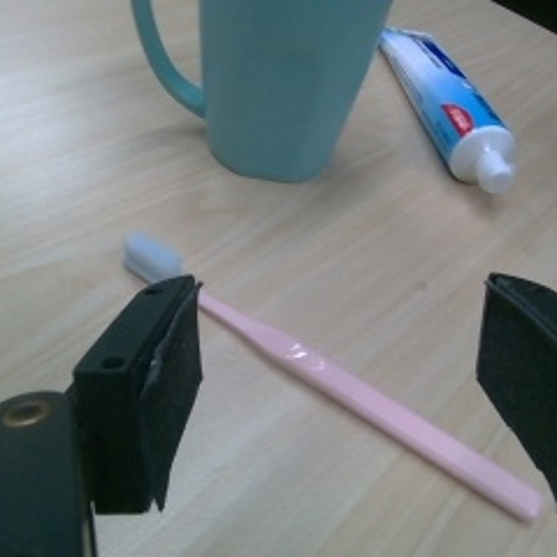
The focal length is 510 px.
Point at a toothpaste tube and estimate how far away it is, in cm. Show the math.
Position in the image: (472, 135)
Edges: (423, 125), (477, 89)
Size in pixels = sqrt((477 - 423)^2 + (125 - 89)^2) = 65 px
Real size: about 3.8 cm
Depth = focal length * real size / size in pixels = 510 * 3.8 / 65 = 29.8 cm
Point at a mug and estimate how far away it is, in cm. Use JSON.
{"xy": [286, 49], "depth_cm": 20.5}
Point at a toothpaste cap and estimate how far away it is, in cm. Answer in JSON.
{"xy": [495, 172], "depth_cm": 26.9}
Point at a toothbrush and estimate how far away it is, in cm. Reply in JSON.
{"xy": [154, 261], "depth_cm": 20.4}
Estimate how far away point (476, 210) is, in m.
0.288
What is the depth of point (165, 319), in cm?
8.6
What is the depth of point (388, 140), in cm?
31.6
